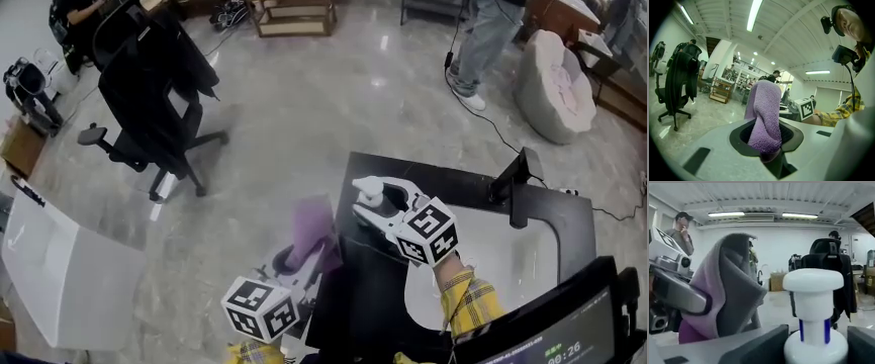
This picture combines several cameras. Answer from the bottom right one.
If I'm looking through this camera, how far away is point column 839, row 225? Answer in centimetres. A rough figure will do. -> 403 cm
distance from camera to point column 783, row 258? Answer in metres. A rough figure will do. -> 4.92 m
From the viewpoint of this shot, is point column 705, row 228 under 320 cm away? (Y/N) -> N
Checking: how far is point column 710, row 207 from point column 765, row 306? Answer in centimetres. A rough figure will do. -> 339 cm
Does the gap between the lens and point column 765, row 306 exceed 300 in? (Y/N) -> N
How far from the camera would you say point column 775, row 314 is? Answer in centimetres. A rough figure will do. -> 237 cm
